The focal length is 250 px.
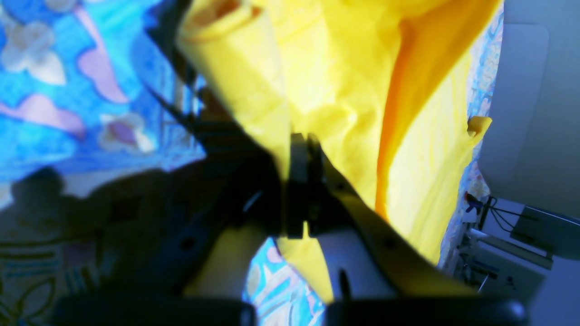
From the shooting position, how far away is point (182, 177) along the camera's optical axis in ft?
0.30

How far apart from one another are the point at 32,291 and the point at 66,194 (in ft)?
0.09

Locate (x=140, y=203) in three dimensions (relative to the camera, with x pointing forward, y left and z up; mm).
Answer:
(84, 53, -13)

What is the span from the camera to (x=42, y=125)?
0.06 m

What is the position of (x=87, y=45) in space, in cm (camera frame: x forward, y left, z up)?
(6.6, 5.6, 3.2)

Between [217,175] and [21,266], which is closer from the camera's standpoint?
[21,266]

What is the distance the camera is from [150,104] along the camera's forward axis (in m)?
0.08

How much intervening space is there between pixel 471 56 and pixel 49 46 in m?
0.50

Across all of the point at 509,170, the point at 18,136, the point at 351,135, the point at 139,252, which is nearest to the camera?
the point at 18,136

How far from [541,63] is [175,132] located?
0.76 metres

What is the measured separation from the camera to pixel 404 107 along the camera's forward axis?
7.78 inches

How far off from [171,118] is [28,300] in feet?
0.21

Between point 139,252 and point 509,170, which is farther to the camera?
point 509,170

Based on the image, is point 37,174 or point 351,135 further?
point 351,135

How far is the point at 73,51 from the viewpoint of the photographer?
0.209ft

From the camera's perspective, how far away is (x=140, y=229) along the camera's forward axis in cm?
8.6

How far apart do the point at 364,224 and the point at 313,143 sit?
5.0cm

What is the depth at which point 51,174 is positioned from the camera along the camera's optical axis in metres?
0.07

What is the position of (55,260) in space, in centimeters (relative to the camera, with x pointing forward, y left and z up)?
(7.0, 6.9, -2.7)

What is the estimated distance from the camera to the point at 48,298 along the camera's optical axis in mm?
70

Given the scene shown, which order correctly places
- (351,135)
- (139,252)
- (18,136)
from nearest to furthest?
1. (18,136)
2. (139,252)
3. (351,135)

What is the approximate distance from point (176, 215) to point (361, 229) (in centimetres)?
6.9

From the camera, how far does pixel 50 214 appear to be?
0.221 feet
